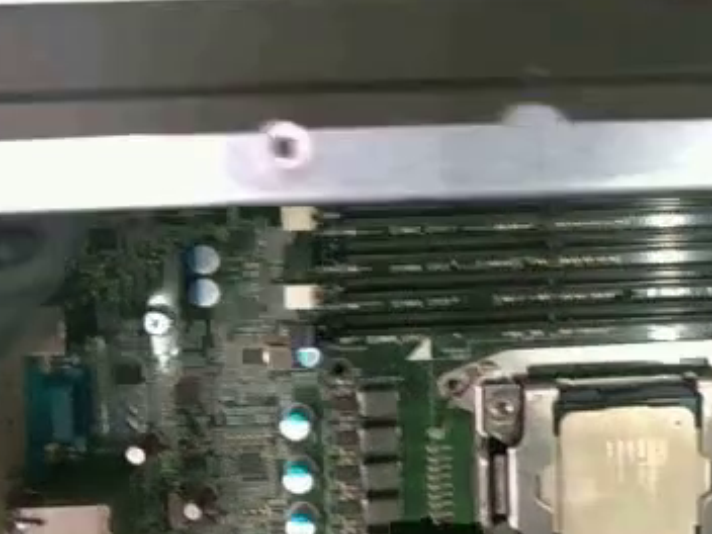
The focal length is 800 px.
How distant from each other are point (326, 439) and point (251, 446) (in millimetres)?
22

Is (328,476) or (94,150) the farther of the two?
(328,476)

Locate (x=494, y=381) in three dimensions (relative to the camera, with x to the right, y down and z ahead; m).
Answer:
(0.040, 0.033, 0.228)

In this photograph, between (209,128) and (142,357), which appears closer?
(209,128)

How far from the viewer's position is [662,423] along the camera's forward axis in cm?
22.4

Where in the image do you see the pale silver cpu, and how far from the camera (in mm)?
[626, 476], 225 mm

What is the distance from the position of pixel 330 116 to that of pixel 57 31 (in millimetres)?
25

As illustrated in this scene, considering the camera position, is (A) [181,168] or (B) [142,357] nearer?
(A) [181,168]

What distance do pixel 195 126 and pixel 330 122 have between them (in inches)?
0.48

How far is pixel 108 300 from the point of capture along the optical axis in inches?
8.99

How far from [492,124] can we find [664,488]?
0.19 metres

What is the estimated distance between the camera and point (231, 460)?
9.16 inches

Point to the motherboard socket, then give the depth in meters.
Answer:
(496,452), 0.228 meters

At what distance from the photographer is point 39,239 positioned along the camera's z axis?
16.1 centimetres

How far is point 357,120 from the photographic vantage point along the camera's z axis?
7.3 centimetres

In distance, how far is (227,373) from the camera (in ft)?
0.76

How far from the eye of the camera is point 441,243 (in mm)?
225

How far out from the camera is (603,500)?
0.741 feet

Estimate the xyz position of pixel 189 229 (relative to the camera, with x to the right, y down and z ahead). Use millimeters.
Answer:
(-47, -11, 226)
